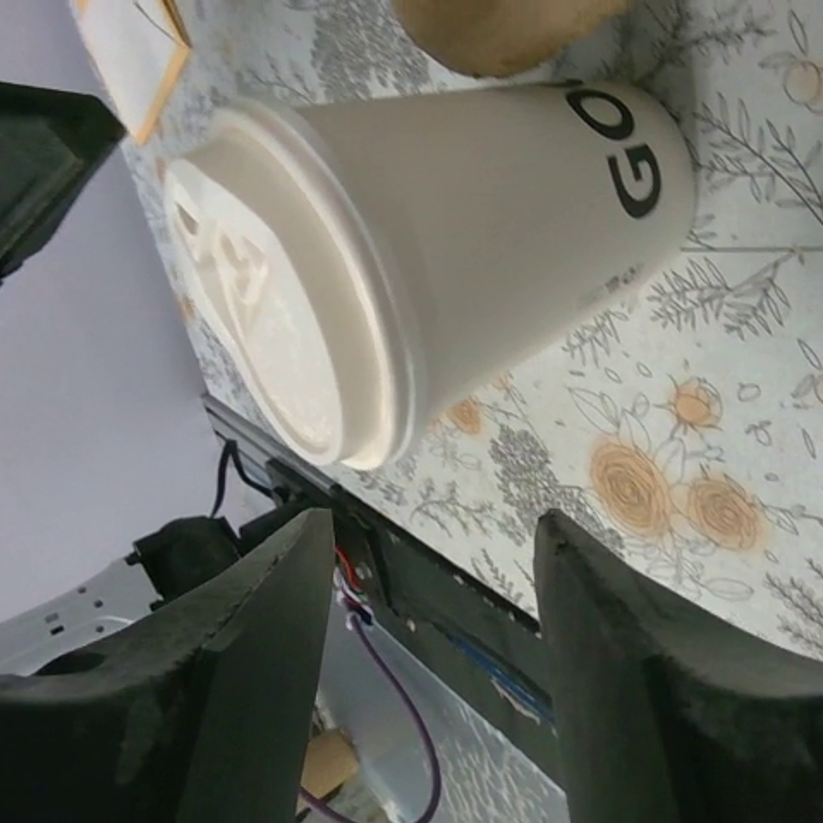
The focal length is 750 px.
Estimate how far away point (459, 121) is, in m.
0.166
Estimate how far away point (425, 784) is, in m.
0.723
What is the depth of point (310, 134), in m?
0.144
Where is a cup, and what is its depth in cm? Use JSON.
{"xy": [411, 231], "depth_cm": 14.9}
